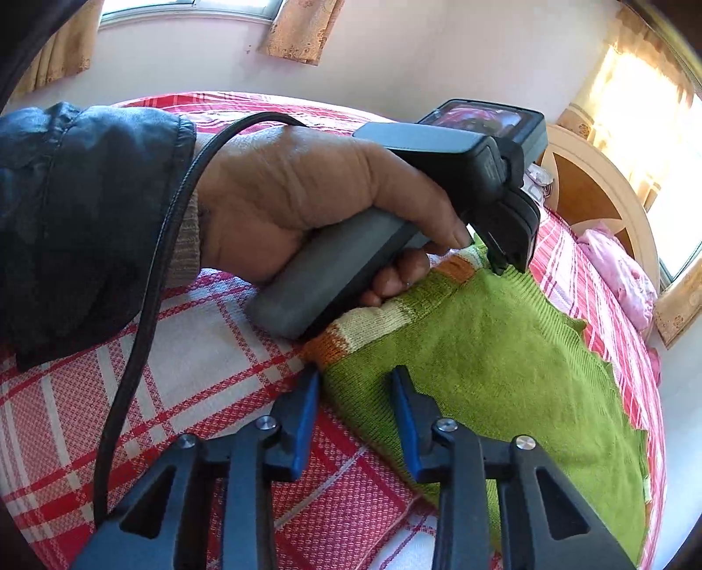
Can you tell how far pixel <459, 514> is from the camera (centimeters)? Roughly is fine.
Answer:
4 cm
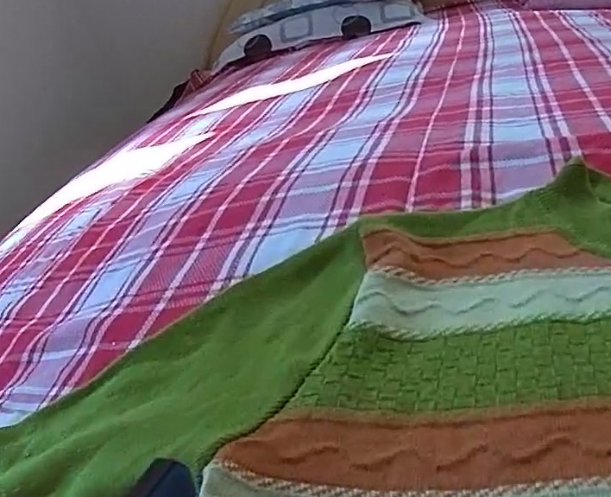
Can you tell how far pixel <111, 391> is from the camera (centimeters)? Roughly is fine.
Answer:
28 cm
